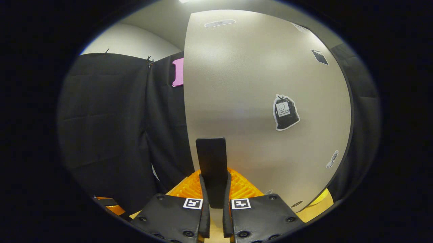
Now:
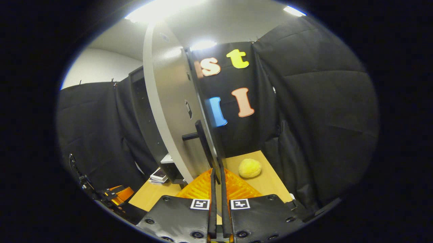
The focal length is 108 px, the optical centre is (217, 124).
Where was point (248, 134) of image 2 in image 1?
hidden
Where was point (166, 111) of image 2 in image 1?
moved
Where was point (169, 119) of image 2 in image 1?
moved
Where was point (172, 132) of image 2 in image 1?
moved
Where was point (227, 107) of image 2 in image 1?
hidden
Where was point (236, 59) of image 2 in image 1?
hidden
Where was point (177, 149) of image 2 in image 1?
moved
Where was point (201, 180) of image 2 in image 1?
on the gripper
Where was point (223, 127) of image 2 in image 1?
hidden
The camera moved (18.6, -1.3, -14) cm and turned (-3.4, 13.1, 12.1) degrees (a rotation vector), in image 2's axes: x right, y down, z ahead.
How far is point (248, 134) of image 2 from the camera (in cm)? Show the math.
Same point in image 1: hidden, so can't triangulate
Depth by eye ≈ 104.2 cm
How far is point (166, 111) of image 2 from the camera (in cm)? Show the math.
Same point in image 1: it moved, so can't triangulate
Depth by eye ≈ 11.3 cm
